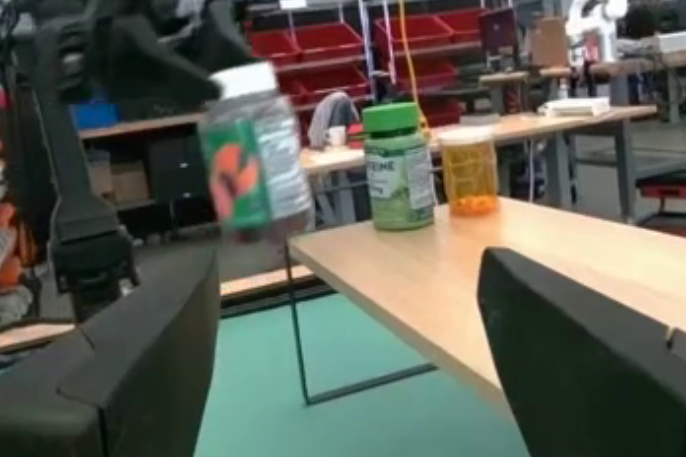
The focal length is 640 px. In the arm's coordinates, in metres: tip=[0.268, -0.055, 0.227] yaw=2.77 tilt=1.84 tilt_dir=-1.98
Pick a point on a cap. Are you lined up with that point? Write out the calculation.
Cap: at (247, 79)
Going straight down, the gripper lands: below the picture
Error right in the picture ≈ -0.030 m
Error up in the picture ≈ 0.305 m
Picture right, in the arm's axes = (cos(yaw), sin(yaw)) = (cos(2.77), sin(2.77)) = (-0.932, 0.363)
Picture up, in the arm's axes = (-sin(yaw), cos(yaw)) = (-0.363, -0.932)
Move = error right × picture right + error up × picture up = -0.030 × (-0.932, 0.363) + 0.305 × (-0.363, -0.932) = (-0.083, -0.295) m
Goal = tip + move = (0.268, -0.055) + (-0.083, -0.295) = (0.185, -0.350) m
Distance to move = √((-0.083)² + (-0.295)²) = 0.306 m
Lined up (within 0.02 m)? 0.306 ≥ 0.02, so no
